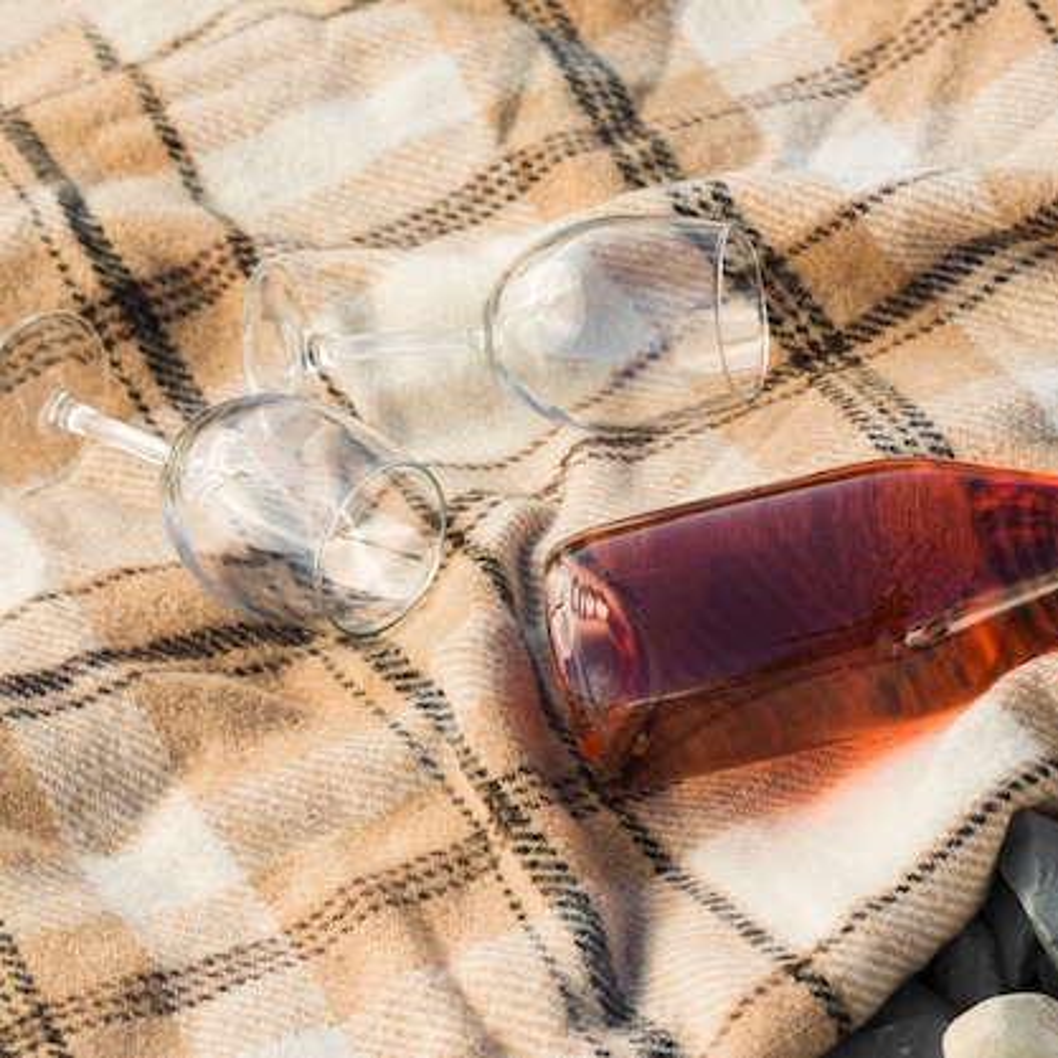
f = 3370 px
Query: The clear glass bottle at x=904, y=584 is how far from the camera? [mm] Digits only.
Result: 1021
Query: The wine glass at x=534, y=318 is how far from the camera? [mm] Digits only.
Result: 1143
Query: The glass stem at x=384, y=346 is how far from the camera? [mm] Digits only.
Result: 1210
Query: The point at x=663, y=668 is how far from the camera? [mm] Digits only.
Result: 1012
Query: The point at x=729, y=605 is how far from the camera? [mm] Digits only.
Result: 1011
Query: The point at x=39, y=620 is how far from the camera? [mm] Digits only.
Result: 1146
